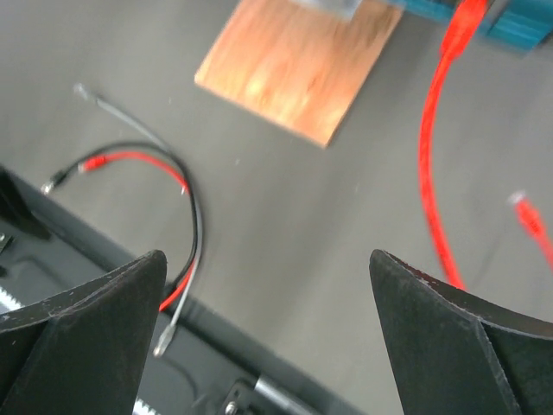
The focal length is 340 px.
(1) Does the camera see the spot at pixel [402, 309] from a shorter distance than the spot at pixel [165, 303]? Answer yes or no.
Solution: yes
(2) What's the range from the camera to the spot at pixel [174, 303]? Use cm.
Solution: It's 47.2 cm away.
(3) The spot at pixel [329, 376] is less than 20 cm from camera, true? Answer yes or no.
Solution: no
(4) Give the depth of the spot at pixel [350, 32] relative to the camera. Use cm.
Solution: The spot at pixel [350, 32] sits about 47.0 cm away.
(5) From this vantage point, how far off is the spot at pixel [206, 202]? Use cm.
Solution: Maybe 48.1 cm.
